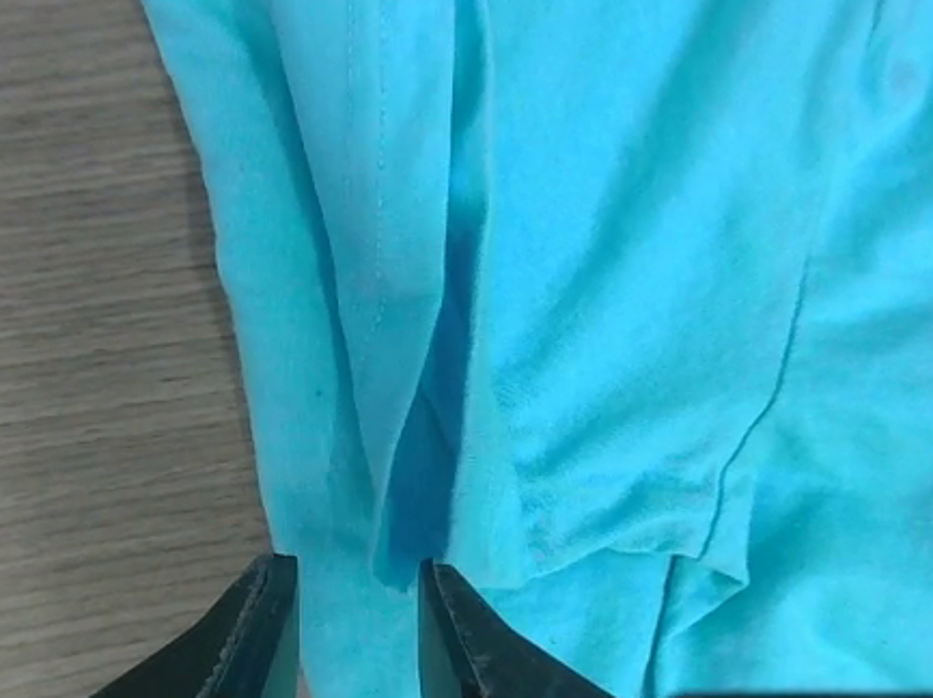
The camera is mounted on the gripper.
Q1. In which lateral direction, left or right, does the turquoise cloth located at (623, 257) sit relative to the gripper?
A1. right

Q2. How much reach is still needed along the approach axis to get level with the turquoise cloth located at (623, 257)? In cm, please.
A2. about 6.1 cm

